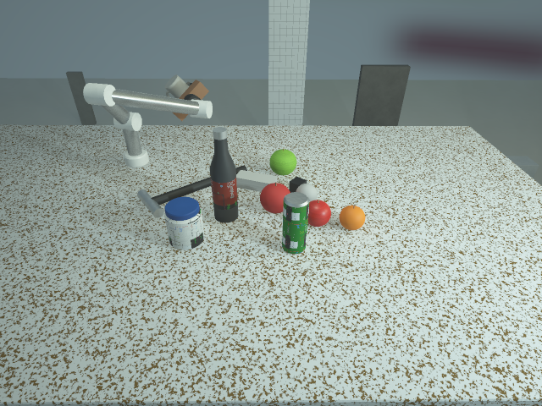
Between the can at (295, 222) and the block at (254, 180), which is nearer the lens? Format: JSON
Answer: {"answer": "can"}
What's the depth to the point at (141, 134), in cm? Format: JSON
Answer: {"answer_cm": 130.8}
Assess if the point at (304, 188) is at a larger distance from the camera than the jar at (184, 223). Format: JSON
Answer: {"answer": true}
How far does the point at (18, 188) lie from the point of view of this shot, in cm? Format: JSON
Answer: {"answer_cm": 99.7}
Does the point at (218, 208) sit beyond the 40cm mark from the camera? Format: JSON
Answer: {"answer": true}
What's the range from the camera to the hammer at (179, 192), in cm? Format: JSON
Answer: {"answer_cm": 94.8}
